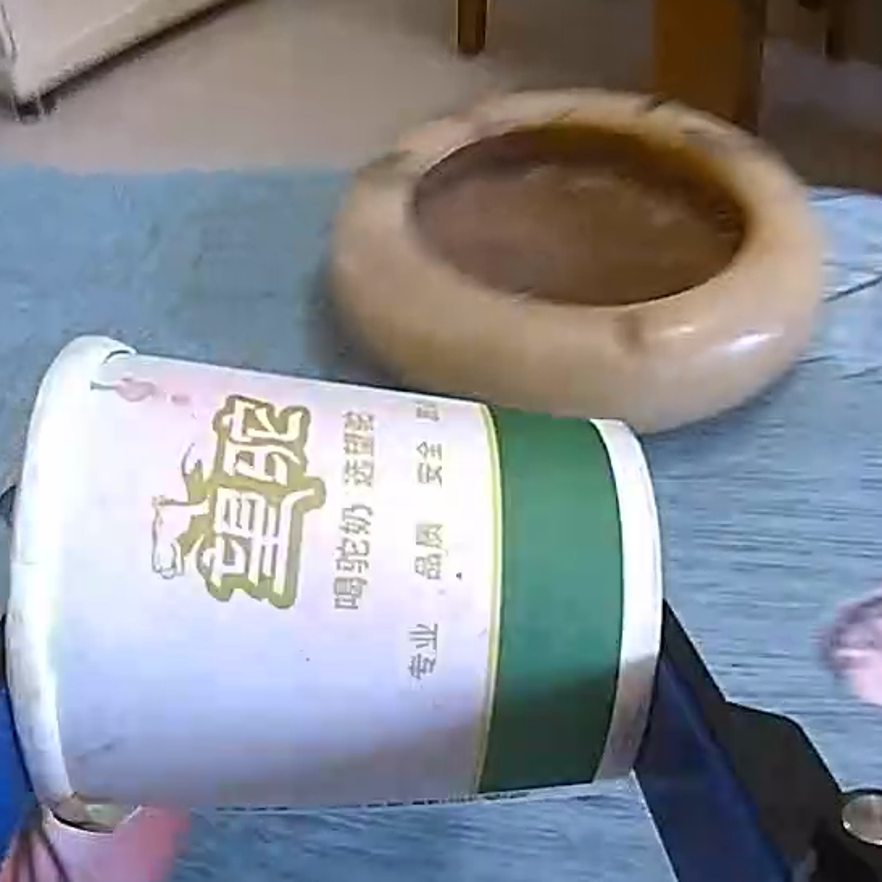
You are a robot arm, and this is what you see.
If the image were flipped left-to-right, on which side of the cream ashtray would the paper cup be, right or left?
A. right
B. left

A

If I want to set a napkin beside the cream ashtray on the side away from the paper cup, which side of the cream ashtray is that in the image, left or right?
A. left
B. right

B

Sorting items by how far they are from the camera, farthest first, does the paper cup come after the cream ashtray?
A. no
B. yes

B

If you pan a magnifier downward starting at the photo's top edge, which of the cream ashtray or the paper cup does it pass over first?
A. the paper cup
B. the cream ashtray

B

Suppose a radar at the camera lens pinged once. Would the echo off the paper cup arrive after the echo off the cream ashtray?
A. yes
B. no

B

